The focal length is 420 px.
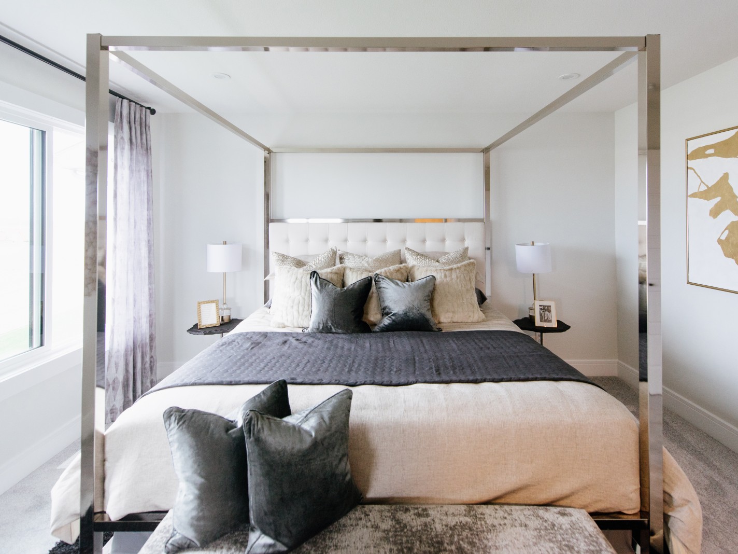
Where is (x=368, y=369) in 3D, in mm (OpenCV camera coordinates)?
(-1, 398, 1817)

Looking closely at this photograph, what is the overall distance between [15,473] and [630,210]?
14.8 feet

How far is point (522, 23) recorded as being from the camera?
2061 mm

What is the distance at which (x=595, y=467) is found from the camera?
1.41m

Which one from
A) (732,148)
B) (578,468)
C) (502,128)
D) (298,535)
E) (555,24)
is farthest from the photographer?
(502,128)

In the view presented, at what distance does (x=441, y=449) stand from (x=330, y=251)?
207cm

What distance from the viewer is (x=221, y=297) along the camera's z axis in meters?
3.70

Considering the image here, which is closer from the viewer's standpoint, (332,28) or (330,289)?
(332,28)

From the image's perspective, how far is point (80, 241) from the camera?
300 centimetres

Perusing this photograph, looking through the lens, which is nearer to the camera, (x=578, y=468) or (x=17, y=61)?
(x=578, y=468)

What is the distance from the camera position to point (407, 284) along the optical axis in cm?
261

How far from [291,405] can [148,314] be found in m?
2.35

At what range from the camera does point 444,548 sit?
113 centimetres

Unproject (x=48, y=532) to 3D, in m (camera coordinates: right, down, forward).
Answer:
(-1.43, 1.14, 1.90)

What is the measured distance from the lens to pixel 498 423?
56.4 inches

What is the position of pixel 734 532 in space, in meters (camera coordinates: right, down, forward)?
(1.60, 1.11, 1.83)

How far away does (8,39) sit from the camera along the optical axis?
2252 mm

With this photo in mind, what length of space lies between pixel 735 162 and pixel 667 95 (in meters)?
0.79

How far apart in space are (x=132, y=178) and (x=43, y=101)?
2.53ft

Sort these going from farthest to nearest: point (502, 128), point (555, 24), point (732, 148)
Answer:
point (502, 128) → point (732, 148) → point (555, 24)

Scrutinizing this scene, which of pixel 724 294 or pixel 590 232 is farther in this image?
pixel 590 232

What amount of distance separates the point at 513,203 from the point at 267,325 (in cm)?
234

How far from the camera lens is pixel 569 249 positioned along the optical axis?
3694 mm
